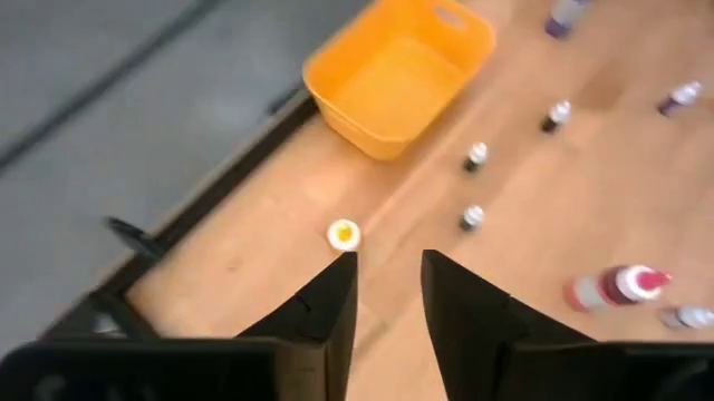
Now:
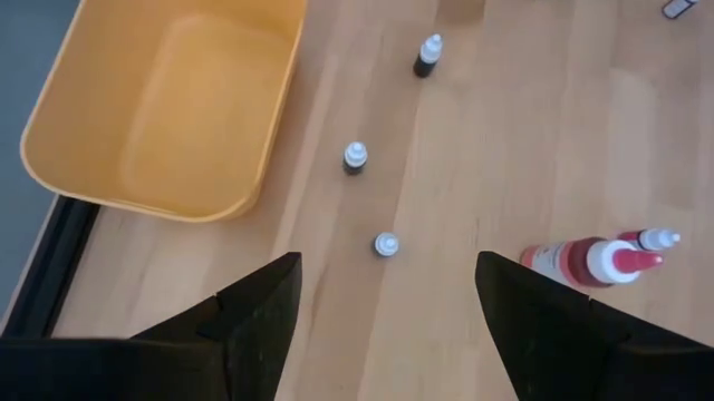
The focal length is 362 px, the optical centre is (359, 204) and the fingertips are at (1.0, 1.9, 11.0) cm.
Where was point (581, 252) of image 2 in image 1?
[615, 275]
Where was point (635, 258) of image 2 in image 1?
[652, 277]
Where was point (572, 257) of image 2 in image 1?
[606, 280]
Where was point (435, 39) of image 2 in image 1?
[565, 105]
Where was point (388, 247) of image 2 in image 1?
[475, 215]
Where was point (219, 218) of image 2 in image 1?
[384, 145]
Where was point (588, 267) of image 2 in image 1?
[617, 287]
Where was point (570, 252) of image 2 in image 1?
[604, 277]
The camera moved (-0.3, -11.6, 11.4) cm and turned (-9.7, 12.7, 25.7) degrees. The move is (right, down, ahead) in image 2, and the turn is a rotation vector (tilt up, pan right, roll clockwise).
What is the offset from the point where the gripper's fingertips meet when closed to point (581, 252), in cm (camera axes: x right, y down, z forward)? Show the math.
In image 1: (615, 275)
Lens distortion: small
With the camera's turn undone = (615, 275) rotated by (9.7, -12.7, -25.7) degrees = (504, 122)
Disparity in y = 122 - 252 = -130 px
Pixels from centre = 122 - 204 = -82 px
Depth = (focal length · move down - pixels from centre · move ahead) / disparity = (362 · (-11.6) - (-82) · 11.4) / (-130) = (-4199.2 - (-934.8)) / (-130) = -3264.4 / (-130) = 25.1 cm
Right of the camera = (x - centre x) · depth / focal length = (581 - 359) · 25.1 / 362 = 15.4 cm
Down from the camera = (y - centre y) · depth / focal length = (252 - 204) · 25.1 / 362 = 3.3 cm
Offset = (right, down, depth) - fingertips = (15.4, 3.3, 25.1) - (1.0, 1.9, 11.0) = (14.4, 1.4, 14.1) cm
Is that point where the fingertips would close? no
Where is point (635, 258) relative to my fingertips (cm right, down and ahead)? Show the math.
In image 1: (652, 277)
Lens distortion: small
With the camera's turn undone = (652, 277) rotated by (9.7, -12.7, -25.7) degrees = (531, 111)
Disparity in y = 111 - 258 = -147 px
Pixels from centre = 111 - 204 = -93 px
Depth = (focal length · move down - pixels from centre · move ahead) / disparity = (362 · (-11.6) - (-93) · 11.4) / (-147) = (-4199.2 - (-1060.2)) / (-147) = -3139 / (-147) = 21.4 cm
Right of the camera ≈ 16.5 cm
Down from the camera ≈ 3.3 cm
Offset = (right, down, depth) - fingertips = (16.5, 3.3, 21.4) - (1.0, 1.9, 11.0) = (15.5, 1.4, 10.4) cm
Is that point where the fingertips would close? no
